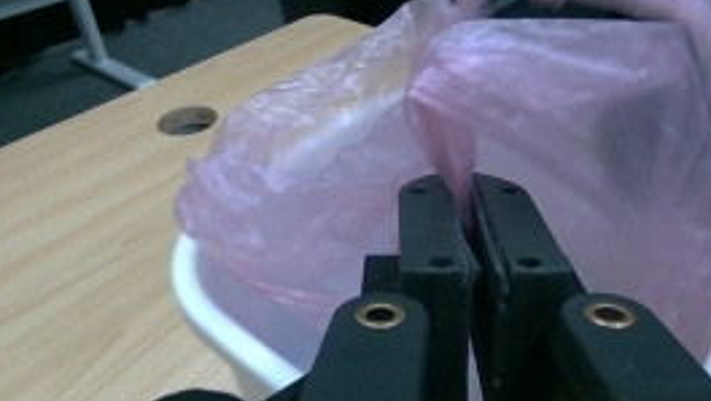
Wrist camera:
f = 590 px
camera depth of the bag near (539, 125) (metres) = 0.104
point (292, 281) z distance from camera (metres) = 0.146
point (192, 57) camera distance (metres) = 2.192
direct distance the bag near (539, 125)–point (47, 383) (metres) = 0.297
point (117, 294) to point (647, 224) straight line (metres) = 0.316
nearer item, point (647, 224) vs point (117, 294) = point (647, 224)
more distant of point (219, 1) / point (47, 383) = point (219, 1)
